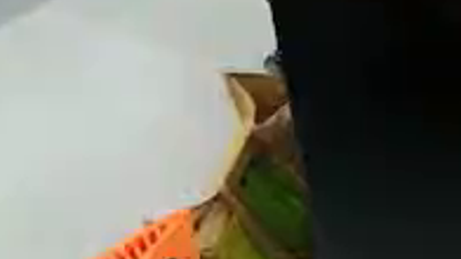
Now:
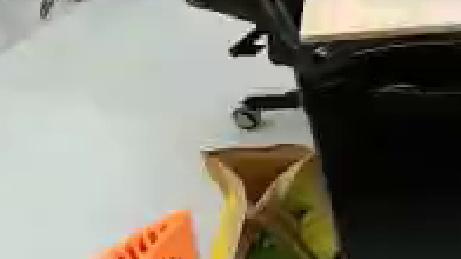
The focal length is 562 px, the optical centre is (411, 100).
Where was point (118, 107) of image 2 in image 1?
[169, 42]
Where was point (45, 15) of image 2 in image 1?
out of view
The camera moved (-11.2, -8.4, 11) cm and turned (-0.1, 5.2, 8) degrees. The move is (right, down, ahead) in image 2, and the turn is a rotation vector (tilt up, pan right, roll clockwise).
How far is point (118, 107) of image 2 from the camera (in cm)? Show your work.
Same point in image 1: (169, 42)
Lens distortion: small
With the camera's turn undone = (169, 42) rotated by (0.1, -5.2, -8) degrees = (100, 78)
Disparity in y = 78 - 107 = -29 px
Pixels from centre = 78 - 100 = -22 px
Depth = (focal length * move down - pixels from centre * move ahead) / disparity = (562 * (-8.4) - (-22) * 11) / (-29) = (-4720.8 - (-242)) / (-29) = -4478.8 / (-29) = 154.4 cm
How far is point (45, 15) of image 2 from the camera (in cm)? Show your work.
Same point in image 1: out of view, so can't triangulate
Depth by eye ~ 197.0 cm
